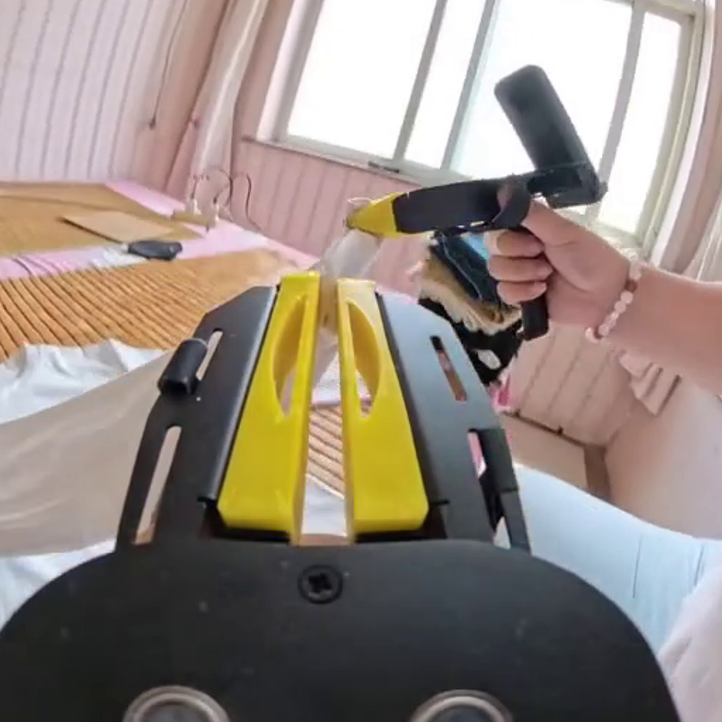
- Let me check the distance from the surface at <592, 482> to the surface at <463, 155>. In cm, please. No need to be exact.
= 149
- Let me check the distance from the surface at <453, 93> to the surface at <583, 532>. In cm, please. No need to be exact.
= 178
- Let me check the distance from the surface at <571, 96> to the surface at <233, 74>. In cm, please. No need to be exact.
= 162
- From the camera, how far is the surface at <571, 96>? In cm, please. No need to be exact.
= 131
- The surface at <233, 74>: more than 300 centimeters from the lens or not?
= No
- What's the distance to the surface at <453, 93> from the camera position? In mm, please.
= 1493
